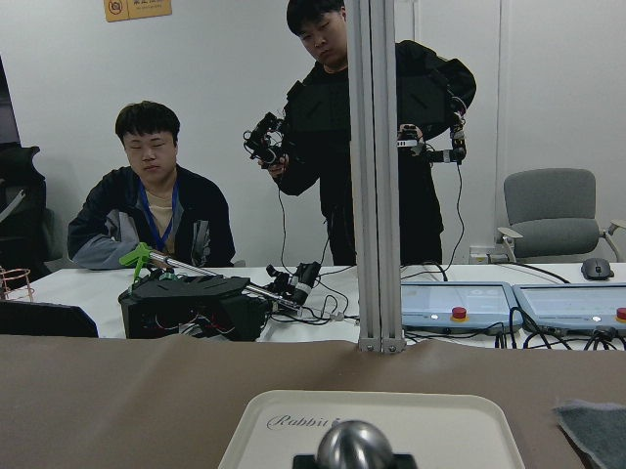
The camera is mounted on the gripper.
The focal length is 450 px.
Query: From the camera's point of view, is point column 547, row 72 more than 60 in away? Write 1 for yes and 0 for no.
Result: 1
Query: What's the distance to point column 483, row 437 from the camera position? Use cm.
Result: Around 49.8 cm.
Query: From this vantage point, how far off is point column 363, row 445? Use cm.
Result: The depth is 15.4 cm.
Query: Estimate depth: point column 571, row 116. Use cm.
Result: Looks like 240.9 cm.
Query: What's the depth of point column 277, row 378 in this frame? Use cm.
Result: I'd say 64.7 cm.
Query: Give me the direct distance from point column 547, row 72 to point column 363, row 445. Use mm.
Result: I get 2688 mm.
